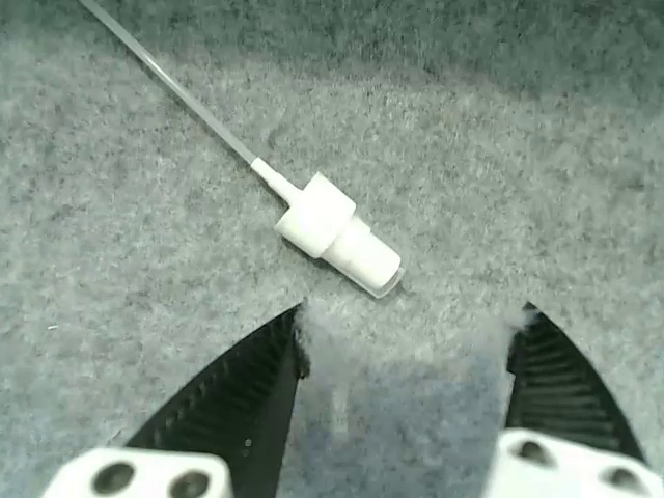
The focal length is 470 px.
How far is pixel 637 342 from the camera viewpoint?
0.175 metres

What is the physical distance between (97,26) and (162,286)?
0.092 metres

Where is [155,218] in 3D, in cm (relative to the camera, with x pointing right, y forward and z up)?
(-6.2, 16.3, 1.0)

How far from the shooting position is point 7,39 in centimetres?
15.9

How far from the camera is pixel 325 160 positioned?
0.166 metres

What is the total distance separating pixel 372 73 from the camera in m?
0.167

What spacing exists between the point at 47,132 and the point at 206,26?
0.215 feet

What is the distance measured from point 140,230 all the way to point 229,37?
74 millimetres

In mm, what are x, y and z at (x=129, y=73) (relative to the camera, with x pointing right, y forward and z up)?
(-70, 162, 60)

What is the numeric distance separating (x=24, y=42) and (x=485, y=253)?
177 mm

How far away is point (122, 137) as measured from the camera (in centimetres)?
16.2

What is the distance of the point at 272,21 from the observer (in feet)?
0.538

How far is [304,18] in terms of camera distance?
6.48 inches

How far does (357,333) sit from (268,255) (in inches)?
1.68

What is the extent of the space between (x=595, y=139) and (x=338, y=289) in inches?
4.29

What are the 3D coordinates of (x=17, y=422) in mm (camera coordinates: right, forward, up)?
(-110, 162, -61)

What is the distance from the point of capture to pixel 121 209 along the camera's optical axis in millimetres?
163

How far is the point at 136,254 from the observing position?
0.163 meters
